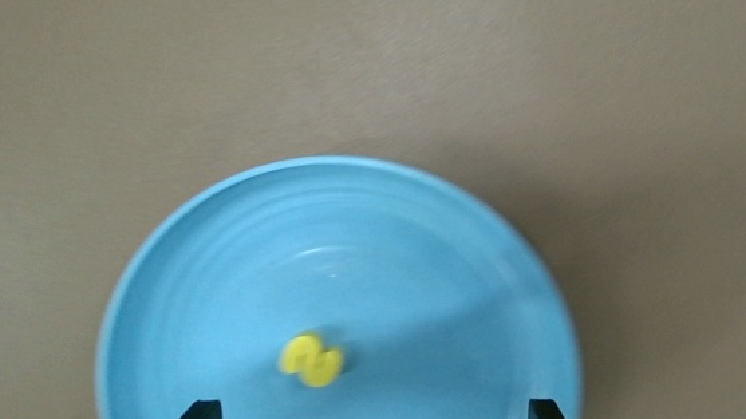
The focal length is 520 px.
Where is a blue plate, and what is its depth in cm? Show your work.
Pixel: (419, 276)
Endpoints: (99, 343), (576, 343)
Span in the image = 576 - 99 = 477 px
Physical span ≈ 19.3 cm
Depth = focal length · physical span / span in the image = 520 · 19.3 / 477 = 21.0 cm
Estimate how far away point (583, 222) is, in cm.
22.6
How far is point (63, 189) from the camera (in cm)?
22.9
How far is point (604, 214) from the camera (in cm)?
22.5
